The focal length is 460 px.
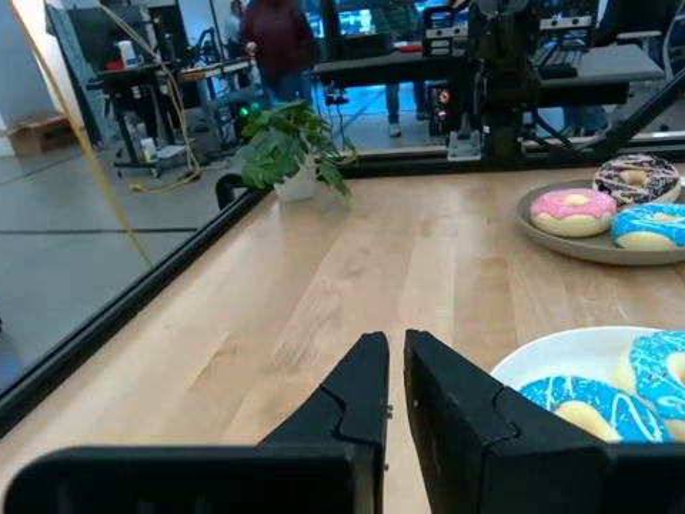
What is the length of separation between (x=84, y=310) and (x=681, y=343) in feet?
7.851

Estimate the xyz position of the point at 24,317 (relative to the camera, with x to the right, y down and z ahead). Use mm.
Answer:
(-1519, 291, 2203)

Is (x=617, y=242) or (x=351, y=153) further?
(x=351, y=153)

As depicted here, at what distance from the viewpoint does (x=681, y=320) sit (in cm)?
34.0

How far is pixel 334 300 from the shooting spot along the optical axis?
43.1 centimetres

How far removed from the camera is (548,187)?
0.548 metres

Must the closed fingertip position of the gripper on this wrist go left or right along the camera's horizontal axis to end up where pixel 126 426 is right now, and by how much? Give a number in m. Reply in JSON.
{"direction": "left", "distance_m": 0.162}

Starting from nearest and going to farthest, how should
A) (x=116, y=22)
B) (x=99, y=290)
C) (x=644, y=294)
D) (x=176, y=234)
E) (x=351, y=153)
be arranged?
(x=644, y=294) → (x=351, y=153) → (x=99, y=290) → (x=176, y=234) → (x=116, y=22)

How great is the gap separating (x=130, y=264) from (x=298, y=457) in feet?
9.211

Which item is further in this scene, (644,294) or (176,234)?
(176,234)

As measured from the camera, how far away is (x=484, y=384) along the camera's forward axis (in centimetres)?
7.5

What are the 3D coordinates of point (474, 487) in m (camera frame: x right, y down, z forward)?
(0.018, 0.032, 0.063)

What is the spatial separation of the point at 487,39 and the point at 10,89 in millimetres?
6126

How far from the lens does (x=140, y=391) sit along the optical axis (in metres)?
0.352

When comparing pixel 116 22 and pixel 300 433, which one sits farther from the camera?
pixel 116 22

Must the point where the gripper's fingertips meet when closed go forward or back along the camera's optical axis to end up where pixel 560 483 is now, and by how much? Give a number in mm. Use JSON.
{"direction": "back", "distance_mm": 67}

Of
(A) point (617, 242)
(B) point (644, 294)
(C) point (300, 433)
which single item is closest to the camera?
(C) point (300, 433)

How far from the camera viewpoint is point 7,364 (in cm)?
186.7

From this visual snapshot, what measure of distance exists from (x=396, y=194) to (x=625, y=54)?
924 millimetres

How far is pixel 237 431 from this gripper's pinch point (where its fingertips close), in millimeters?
230

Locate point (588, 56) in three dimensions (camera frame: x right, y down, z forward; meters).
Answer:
(0.655, -0.533, 1.216)

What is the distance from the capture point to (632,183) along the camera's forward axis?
1.633ft

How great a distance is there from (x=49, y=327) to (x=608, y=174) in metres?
2.290

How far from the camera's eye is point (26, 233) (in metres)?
3.287

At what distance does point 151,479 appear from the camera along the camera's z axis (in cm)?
3.5

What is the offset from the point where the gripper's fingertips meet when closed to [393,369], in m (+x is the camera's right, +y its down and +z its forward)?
(0.026, 0.062, 0.227)

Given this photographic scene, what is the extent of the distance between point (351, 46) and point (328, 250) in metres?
0.838
